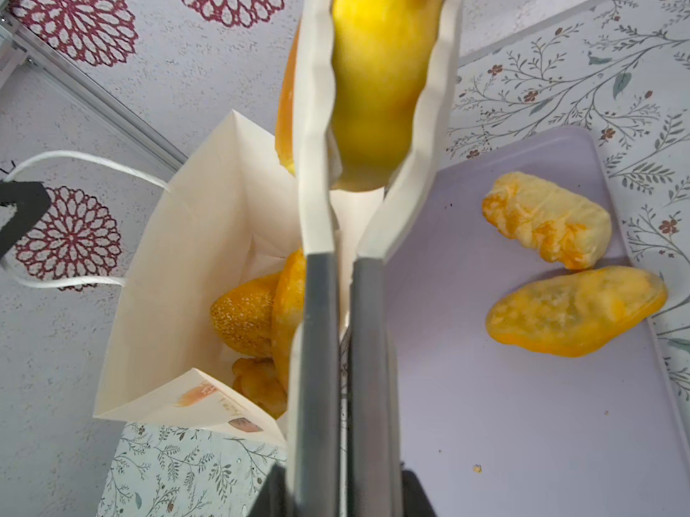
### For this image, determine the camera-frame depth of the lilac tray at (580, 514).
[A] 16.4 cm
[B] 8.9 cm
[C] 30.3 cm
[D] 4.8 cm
[C] 30.3 cm

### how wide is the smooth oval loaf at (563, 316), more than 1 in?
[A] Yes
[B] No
[A] Yes

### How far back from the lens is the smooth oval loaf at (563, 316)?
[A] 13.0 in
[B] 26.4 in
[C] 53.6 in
[A] 13.0 in

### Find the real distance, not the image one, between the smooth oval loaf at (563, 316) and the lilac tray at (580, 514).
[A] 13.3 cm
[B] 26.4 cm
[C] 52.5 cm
[A] 13.3 cm

